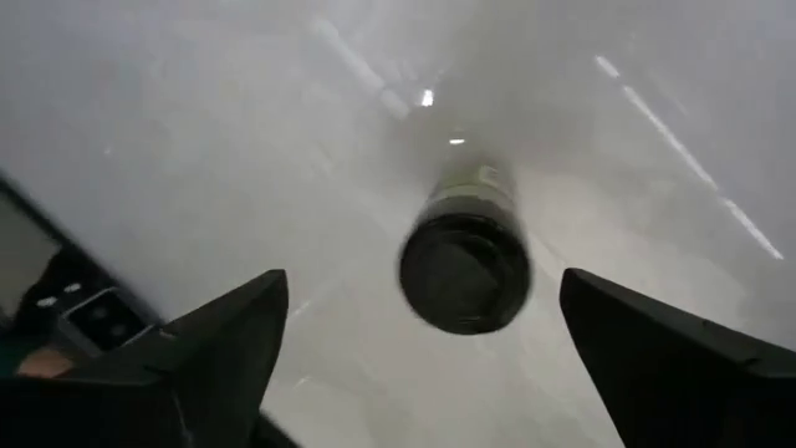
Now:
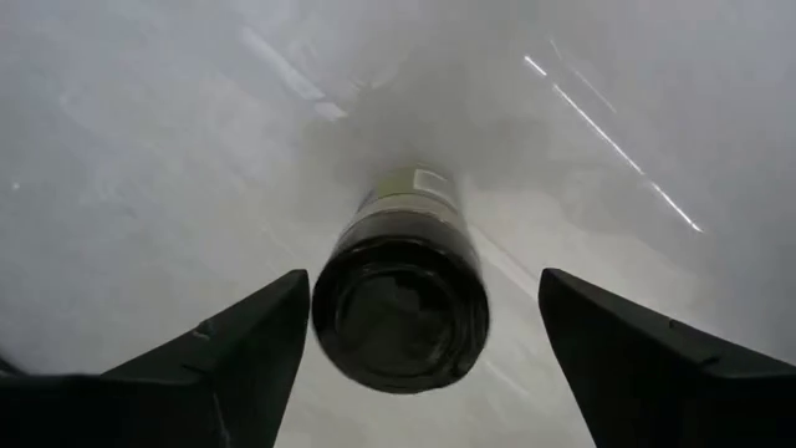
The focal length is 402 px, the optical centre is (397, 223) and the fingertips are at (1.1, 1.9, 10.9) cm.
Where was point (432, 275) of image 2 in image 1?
[491, 246]
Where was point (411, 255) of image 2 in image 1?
[474, 233]
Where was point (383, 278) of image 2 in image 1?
[454, 245]
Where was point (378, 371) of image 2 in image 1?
[442, 314]
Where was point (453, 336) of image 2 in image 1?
[501, 292]
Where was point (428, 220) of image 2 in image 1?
[490, 206]
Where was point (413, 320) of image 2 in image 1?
[473, 279]
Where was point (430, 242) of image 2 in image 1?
[492, 220]
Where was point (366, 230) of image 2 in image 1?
[441, 208]
